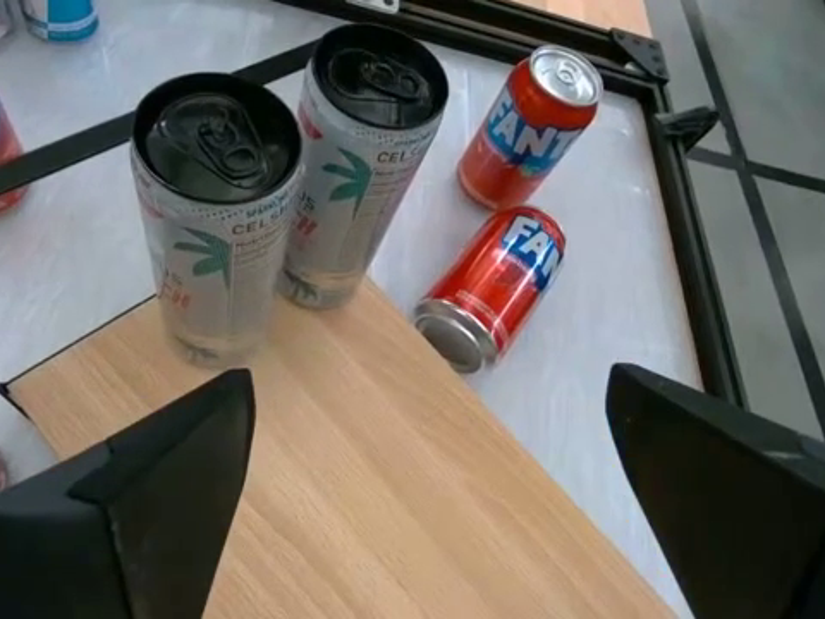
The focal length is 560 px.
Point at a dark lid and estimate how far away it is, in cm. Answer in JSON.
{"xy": [380, 74], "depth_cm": 21.8}
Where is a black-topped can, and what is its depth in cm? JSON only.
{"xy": [215, 145], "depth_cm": 18.4}
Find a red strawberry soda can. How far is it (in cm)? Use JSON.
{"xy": [475, 308], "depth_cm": 34.4}
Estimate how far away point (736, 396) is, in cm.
42.9
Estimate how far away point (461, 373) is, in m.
0.37
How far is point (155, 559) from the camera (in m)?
0.07
